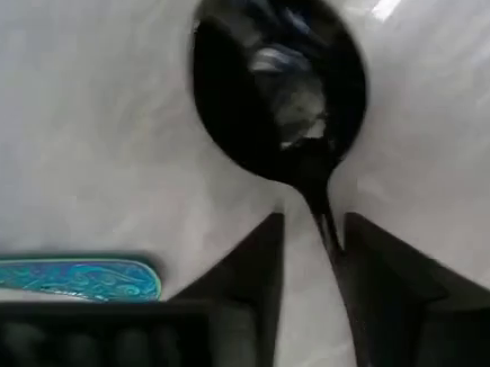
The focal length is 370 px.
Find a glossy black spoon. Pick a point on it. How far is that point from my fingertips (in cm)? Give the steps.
Where the fingertips would meet: pixel (316, 231), depth ~ 10.9 cm
Glossy black spoon: pixel (281, 89), depth ~ 8.3 cm
Forward = object depth - fingertip depth = 8.3 - 10.9 = -2.6 cm
Right of the fingertips ~ -1.0 cm
Down from the fingertips ~ -3.6 cm
Total distance = sqrt(forward**2 + right**2 + down**2) = sqrt((-2.6)**2 + (-1.0)**2 + (-3.6)**2) = 4.6 cm
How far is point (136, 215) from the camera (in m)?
0.098
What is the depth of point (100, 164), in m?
0.090
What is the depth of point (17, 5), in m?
0.074
